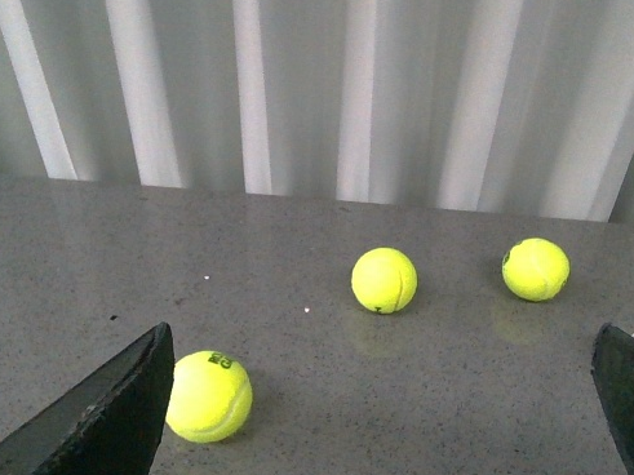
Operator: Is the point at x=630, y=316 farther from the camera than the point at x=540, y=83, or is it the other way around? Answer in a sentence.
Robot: Between the point at x=630, y=316 and the point at x=540, y=83, the object deeper in the scene is the point at x=540, y=83.
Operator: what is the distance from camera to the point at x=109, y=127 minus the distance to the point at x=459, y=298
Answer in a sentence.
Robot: How much farther the point at x=109, y=127 is than the point at x=459, y=298 from the camera: 192 mm.
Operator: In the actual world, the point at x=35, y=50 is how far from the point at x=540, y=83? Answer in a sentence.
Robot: The straight-line distance between the point at x=35, y=50 and the point at x=540, y=83 is 639 mm.
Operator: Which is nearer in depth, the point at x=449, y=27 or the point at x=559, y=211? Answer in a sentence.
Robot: The point at x=449, y=27 and the point at x=559, y=211 differ in depth, and the closer of them is the point at x=449, y=27.
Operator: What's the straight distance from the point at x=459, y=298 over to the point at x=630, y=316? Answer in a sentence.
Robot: The point at x=459, y=298 and the point at x=630, y=316 sit about 187 mm from each other.
